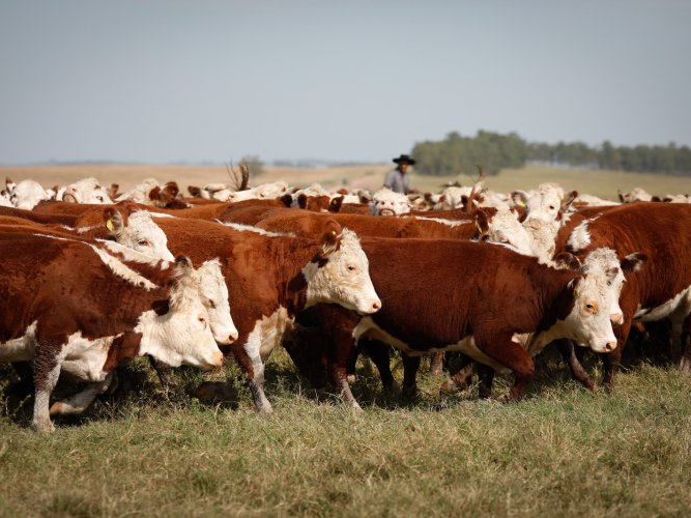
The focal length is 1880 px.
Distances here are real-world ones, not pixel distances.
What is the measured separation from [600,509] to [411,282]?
565 centimetres

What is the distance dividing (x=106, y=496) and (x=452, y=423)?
3.78 m

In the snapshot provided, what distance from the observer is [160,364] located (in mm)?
16620

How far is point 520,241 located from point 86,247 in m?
6.96

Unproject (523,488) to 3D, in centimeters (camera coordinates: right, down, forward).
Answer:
(108, 140, 1144)

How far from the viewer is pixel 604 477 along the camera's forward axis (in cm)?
1162

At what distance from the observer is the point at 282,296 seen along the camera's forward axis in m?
16.3

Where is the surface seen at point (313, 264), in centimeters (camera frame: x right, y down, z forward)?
(-28, 5, 1625)

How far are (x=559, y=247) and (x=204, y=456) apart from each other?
8.93 m

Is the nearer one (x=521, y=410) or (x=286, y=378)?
(x=521, y=410)

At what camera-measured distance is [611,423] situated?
46.2ft

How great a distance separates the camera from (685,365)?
1951 cm

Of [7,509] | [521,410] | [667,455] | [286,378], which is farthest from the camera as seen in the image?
[286,378]

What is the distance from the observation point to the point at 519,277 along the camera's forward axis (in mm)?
16176

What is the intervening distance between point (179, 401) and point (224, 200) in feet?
62.7

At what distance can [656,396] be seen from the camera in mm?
16884

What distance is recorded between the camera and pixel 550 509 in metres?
10.9

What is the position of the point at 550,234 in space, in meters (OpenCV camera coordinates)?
(2.28, -0.27, 20.94)

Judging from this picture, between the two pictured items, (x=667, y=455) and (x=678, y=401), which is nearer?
(x=667, y=455)

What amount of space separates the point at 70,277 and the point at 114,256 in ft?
2.98

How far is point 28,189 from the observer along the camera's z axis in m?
35.6

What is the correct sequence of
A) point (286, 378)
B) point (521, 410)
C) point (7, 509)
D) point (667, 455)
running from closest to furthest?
point (7, 509)
point (667, 455)
point (521, 410)
point (286, 378)

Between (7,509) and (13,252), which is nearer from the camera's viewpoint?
(7,509)
